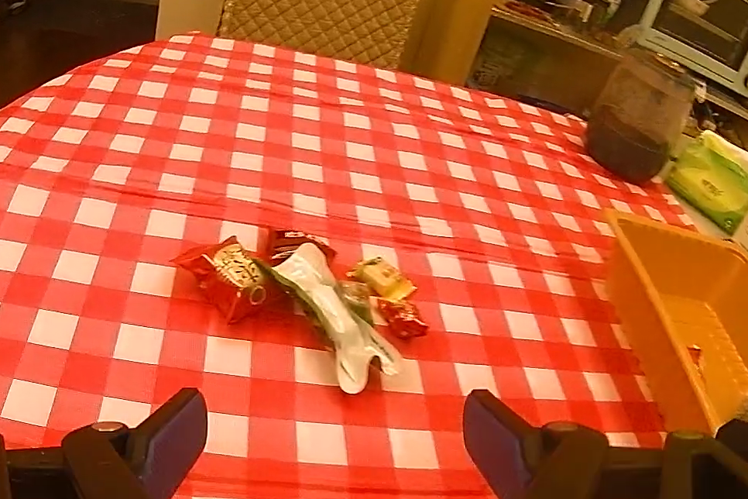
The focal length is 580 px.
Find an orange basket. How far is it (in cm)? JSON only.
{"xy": [681, 287], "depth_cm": 51.3}
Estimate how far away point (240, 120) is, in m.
0.562
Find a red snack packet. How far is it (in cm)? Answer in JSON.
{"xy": [225, 270], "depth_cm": 35.8}
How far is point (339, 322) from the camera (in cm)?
35.5
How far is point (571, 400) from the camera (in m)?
0.381
